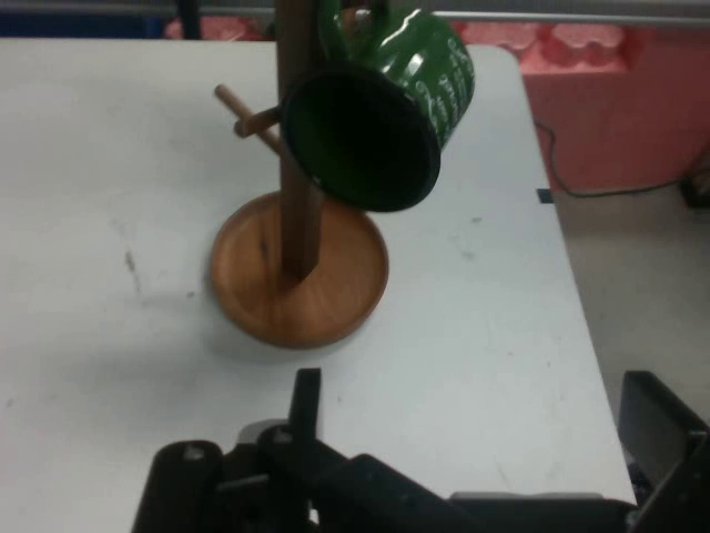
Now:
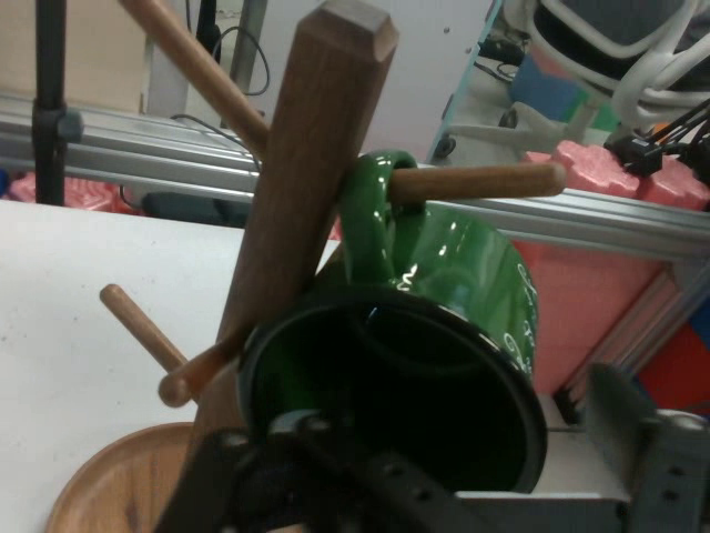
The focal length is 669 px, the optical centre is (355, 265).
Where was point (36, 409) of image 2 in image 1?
[197, 186]
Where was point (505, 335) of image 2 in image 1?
[417, 83]
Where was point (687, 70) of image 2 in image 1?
out of view
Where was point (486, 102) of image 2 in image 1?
out of view
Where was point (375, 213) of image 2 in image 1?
[335, 12]
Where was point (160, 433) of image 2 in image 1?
[277, 196]
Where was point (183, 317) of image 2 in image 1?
hidden
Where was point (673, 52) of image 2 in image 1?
out of view
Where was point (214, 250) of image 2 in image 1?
hidden
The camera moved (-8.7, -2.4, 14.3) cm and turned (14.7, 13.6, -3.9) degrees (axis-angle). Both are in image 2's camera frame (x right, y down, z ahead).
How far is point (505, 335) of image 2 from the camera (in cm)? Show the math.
In image 1: (417, 83)
Lens distortion: small
Without the rotation = (417, 83) rotated by (-14.7, -13.6, 3.9) degrees = (263, 258)
Disparity in x = 263 − 505 = -242 px
Pixels from centre = 263 − 355 = -92 px
Depth = (focal length × move right − pixels from centre × move ahead) / disparity = (669 × (-8.7) − (-92) × 14.3) / (-242) = (-5820.3 − (-1315.6)) / (-242) = -4504.7 / (-242) = 18.6 cm
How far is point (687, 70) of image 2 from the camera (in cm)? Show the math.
In image 1: out of view, so can't triangulate
Depth ≈ 147.8 cm
